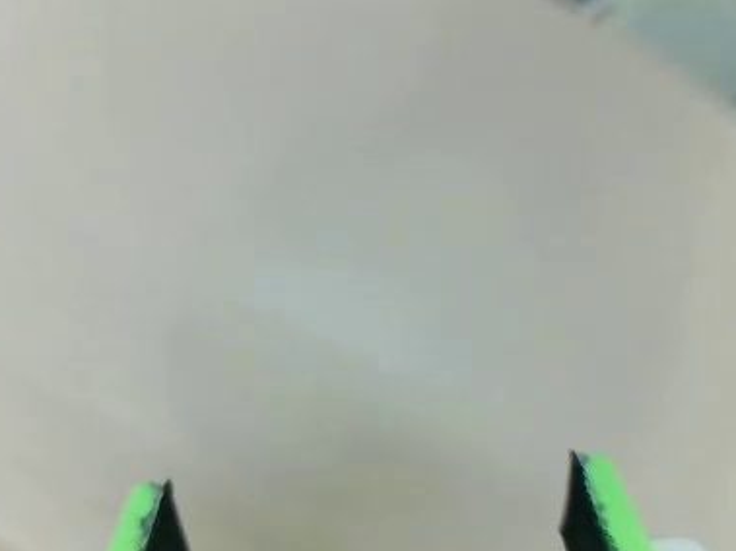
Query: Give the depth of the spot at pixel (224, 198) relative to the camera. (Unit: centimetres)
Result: 32.4 cm
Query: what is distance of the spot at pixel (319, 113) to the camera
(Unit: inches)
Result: 13.3 in
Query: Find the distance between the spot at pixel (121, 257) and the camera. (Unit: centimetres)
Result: 31.2 cm
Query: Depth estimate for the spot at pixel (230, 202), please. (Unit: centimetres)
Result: 32.4 cm
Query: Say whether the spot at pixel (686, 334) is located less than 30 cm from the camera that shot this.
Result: no
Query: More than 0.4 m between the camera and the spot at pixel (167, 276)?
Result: no
